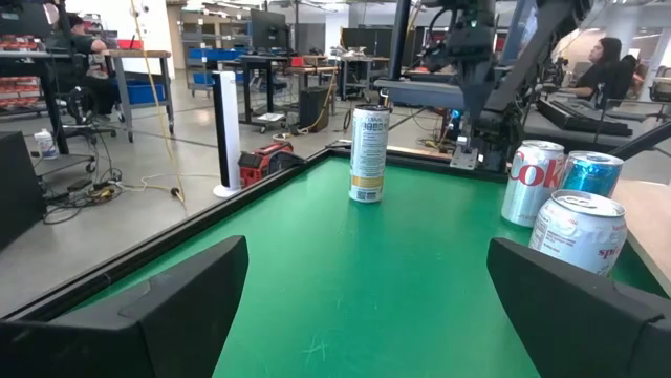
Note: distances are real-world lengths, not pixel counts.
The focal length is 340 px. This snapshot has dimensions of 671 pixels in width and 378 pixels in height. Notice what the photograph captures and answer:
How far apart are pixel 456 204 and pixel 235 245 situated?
54.3 cm

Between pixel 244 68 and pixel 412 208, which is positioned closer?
pixel 412 208

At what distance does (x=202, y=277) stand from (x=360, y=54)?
4.95 m

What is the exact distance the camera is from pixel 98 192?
7.558 feet

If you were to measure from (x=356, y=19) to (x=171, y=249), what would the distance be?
5.00 meters

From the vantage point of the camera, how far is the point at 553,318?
0.08 meters

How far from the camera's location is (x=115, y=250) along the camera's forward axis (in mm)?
1714

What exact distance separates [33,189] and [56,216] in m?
0.20

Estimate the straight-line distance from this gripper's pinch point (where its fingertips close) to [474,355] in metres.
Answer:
0.24

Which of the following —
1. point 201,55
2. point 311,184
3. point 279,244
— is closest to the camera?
point 279,244

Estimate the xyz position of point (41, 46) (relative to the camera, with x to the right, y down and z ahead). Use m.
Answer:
(-2.203, -1.077, 2.493)

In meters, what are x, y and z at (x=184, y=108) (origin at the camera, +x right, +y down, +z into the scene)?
(-2.321, -1.253, 5.077)

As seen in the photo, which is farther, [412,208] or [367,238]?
[412,208]

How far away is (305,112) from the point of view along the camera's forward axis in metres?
3.65

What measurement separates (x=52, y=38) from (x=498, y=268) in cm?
343.0

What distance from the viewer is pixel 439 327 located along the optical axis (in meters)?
0.31

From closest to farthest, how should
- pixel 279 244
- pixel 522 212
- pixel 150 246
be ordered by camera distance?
pixel 150 246
pixel 279 244
pixel 522 212

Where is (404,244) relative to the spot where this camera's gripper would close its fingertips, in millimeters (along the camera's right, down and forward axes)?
(78, 50, 344)

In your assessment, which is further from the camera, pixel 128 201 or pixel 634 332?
pixel 128 201

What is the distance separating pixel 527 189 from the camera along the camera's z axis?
48.6cm

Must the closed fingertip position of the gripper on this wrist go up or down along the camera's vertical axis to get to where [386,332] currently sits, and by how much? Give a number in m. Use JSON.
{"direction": "down", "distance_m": 0.108}

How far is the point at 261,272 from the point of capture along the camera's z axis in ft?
1.26

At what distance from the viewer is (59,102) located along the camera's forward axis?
2.77 meters

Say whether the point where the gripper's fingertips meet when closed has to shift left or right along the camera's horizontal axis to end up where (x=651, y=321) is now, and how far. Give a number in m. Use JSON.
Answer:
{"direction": "right", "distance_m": 0.044}

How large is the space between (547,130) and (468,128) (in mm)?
370

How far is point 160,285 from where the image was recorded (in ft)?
0.23

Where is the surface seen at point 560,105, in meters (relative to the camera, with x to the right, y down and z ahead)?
(0.705, -0.275, 1.069)
